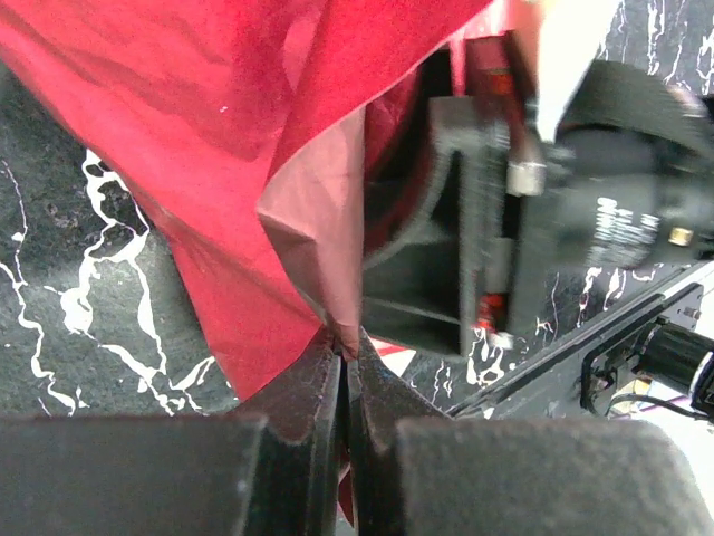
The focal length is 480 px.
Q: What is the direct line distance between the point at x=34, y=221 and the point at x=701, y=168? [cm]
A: approximately 23.1 cm
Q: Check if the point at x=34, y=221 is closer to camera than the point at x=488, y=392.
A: yes
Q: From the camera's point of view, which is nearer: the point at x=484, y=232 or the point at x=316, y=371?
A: the point at x=316, y=371
